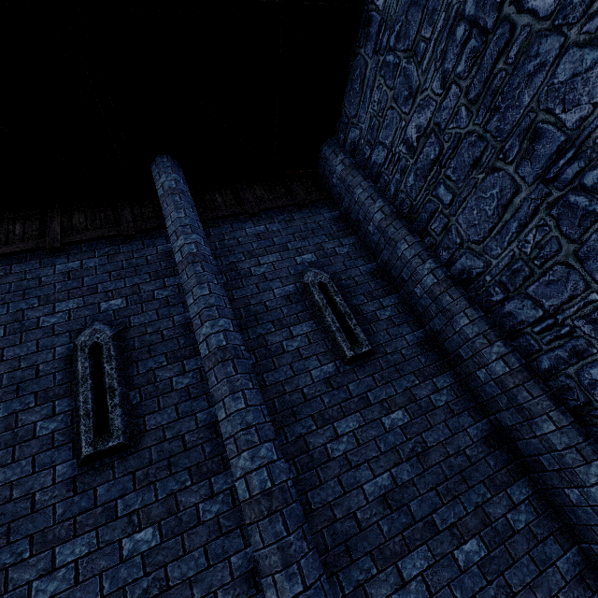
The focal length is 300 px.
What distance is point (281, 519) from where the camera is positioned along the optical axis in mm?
2584

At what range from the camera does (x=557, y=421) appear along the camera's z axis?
3.45m

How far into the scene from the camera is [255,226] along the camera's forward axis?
577 centimetres

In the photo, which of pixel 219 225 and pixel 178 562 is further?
pixel 219 225

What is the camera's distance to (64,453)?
3.34 metres

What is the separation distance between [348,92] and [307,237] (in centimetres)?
282

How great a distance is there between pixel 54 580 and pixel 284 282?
13.8 feet

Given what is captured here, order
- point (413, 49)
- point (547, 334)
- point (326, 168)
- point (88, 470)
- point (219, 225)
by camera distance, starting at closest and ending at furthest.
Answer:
1. point (88, 470)
2. point (547, 334)
3. point (413, 49)
4. point (219, 225)
5. point (326, 168)

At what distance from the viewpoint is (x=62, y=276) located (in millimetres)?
4621

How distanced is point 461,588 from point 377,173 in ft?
19.1

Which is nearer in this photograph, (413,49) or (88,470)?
(88,470)

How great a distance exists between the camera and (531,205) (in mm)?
3311

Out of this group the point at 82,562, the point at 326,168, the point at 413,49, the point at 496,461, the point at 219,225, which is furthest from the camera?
the point at 326,168

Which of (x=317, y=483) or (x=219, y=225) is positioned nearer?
(x=317, y=483)

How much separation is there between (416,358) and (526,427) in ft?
4.95

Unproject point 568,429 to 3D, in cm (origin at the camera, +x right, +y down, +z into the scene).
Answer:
(306, 148, 339)

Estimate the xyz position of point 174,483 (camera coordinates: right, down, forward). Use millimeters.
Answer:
(-1383, 2046, 3314)

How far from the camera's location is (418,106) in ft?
14.2

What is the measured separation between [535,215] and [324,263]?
305 cm

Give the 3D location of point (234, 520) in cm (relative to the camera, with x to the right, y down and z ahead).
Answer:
(-69, 237, 320)

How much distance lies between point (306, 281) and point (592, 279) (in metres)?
3.50

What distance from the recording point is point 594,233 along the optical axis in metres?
2.87

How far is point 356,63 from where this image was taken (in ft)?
17.2
